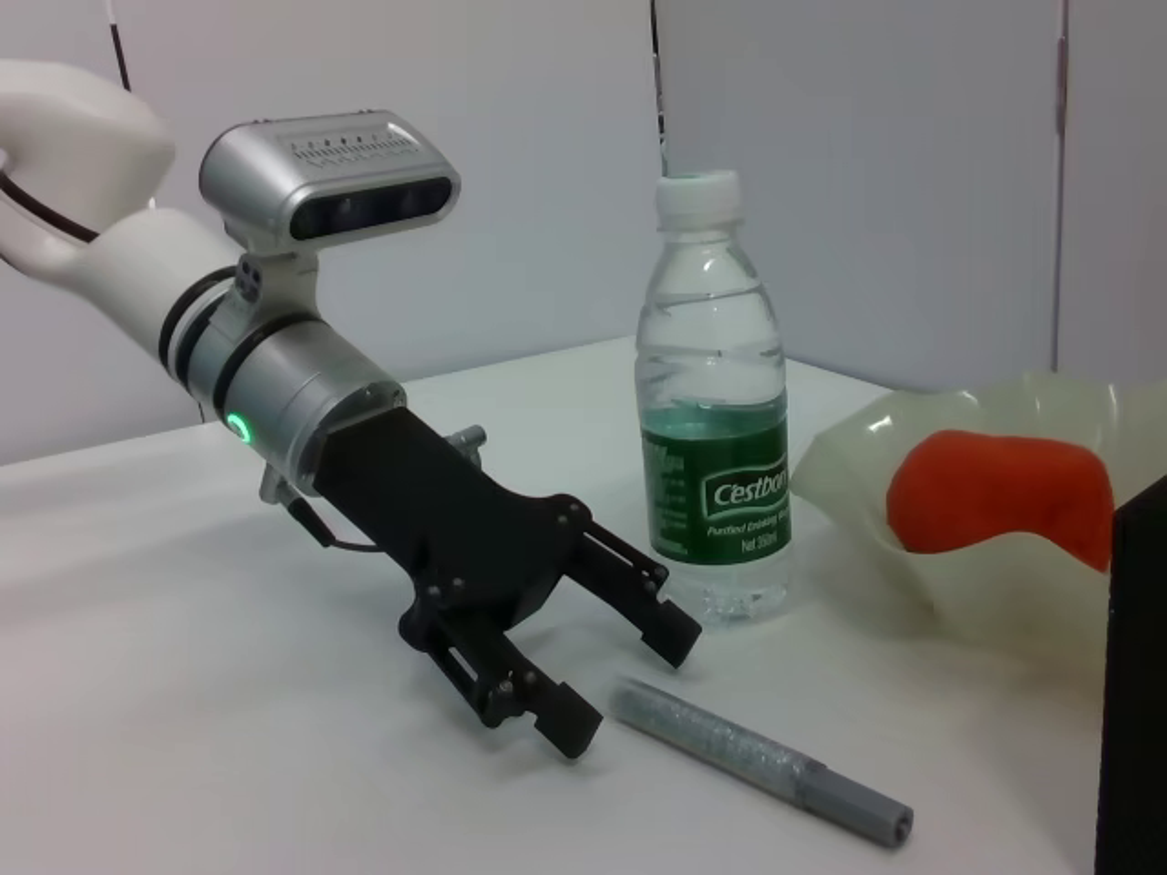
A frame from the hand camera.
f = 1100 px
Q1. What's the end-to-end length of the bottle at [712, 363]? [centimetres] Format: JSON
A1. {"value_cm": 17.7}

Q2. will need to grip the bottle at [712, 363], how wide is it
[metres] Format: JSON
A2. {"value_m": 0.057}

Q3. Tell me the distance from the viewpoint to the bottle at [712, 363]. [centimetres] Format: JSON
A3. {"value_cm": 41.5}

